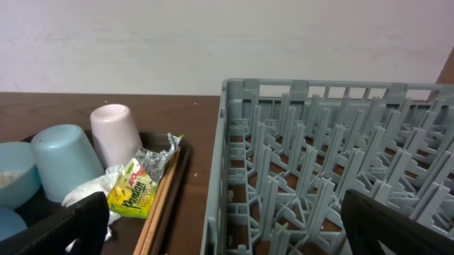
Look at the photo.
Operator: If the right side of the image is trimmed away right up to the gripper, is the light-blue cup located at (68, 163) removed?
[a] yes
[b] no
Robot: b
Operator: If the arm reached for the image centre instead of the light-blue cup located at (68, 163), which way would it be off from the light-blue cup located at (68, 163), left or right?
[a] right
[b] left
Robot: a
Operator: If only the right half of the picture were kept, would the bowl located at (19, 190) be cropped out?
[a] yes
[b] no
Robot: a
